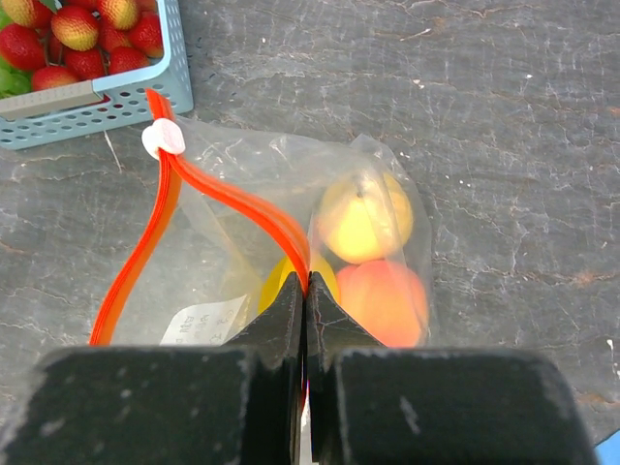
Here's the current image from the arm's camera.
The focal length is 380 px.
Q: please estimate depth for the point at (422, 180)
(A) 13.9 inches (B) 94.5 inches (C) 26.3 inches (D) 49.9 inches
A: A
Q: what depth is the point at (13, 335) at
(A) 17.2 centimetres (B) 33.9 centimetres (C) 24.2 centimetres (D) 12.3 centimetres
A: B
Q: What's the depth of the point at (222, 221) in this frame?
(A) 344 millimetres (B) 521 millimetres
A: A
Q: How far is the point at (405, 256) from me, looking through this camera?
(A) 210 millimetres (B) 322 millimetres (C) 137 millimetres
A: B
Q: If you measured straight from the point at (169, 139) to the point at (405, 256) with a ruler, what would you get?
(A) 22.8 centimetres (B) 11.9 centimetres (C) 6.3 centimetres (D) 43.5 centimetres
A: A
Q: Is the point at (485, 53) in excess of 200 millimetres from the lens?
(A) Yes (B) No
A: A
